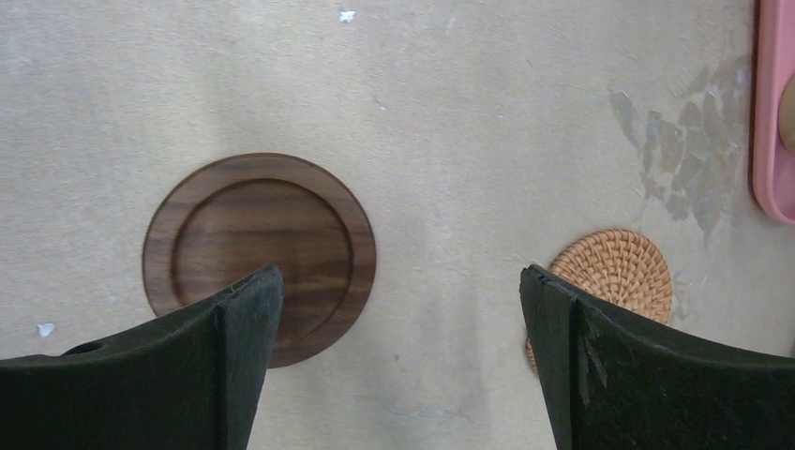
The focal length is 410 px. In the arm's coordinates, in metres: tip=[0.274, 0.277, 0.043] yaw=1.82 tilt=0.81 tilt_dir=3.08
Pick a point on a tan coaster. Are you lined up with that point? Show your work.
Tan coaster: pixel (611, 262)
Where the gripper would land, going straight down: (379, 257)
Gap right in the image ≈ 0.132 m
Gap up in the image ≈ -0.012 m
Image right, in the arm's axes = (cos(yaw), sin(yaw)) = (cos(1.82), sin(1.82)) = (-0.247, 0.969)
Image up, in the arm's axes = (-sin(yaw), cos(yaw)) = (-0.969, -0.247)
Move = gap right × image right + gap up × image up = 0.132 × (-0.247, 0.969) + (-0.012) × (-0.969, -0.247) = (-0.021, 0.131) m
Target = tip + move = (0.274, 0.277) + (-0.021, 0.131) = (0.253, 0.408) m
Length of the move = √((-0.021)² + 0.131²) = 0.133 m
Lined up (within 0.02 m)? 0.133 ≥ 0.02, so no
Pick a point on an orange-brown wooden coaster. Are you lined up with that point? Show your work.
Orange-brown wooden coaster: pixel (261, 211)
Where the gripper would land, going straight down: (379, 257)
Gap right in the image ≈ -0.048 m
Gap up in the image ≈ 0.022 m
Image right, in the arm's axes = (cos(yaw), sin(yaw)) = (cos(1.82), sin(1.82)) = (-0.247, 0.969)
Image up, in the arm's axes = (-sin(yaw), cos(yaw)) = (-0.969, -0.247)
Move = gap right × image right + gap up × image up = -0.048 × (-0.247, 0.969) + 0.022 × (-0.969, -0.247) = (-0.009, -0.052) m
Target = tip + move = (0.274, 0.277) + (-0.009, -0.052) = (0.265, 0.225) m
Length of the move = √((-0.009)² + (-0.052)²) = 0.053 m
Lined up (within 0.02 m)? 0.053 ≥ 0.02, so no
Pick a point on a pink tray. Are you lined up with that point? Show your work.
Pink tray: pixel (773, 159)
Where the gripper would land, going straight down: (379, 257)
Gap right in the image ≈ 0.244 m
Gap up in the image ≈ 0.046 m
Image right, in the arm's axes = (cos(yaw), sin(yaw)) = (cos(1.82), sin(1.82)) = (-0.247, 0.969)
Image up, in the arm's axes = (-sin(yaw), cos(yaw)) = (-0.969, -0.247)
Move = gap right × image right + gap up × image up = 0.244 × (-0.247, 0.969) + 0.046 × (-0.969, -0.247) = (-0.105, 0.225) m
Target = tip + move = (0.274, 0.277) + (-0.105, 0.225) = (0.169, 0.502) m
Length of the move = √((-0.105)² + 0.225²) = 0.248 m
Lined up (within 0.02 m)? 0.248 ≥ 0.02, so no
